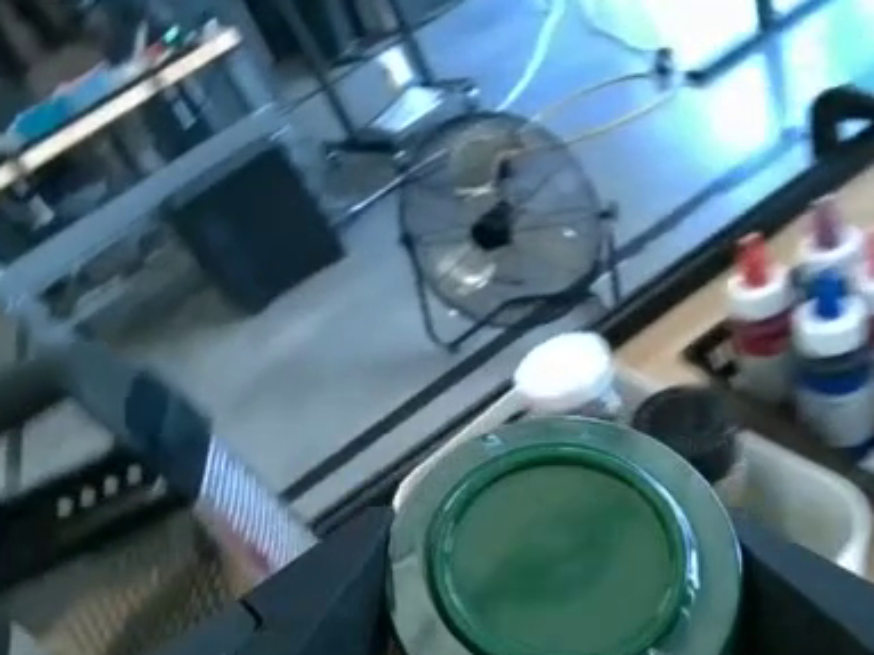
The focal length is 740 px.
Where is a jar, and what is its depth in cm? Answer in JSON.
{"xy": [567, 578], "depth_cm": 8.8}
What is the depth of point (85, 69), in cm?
296.9
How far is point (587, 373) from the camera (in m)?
0.356
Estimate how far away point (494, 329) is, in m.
2.094
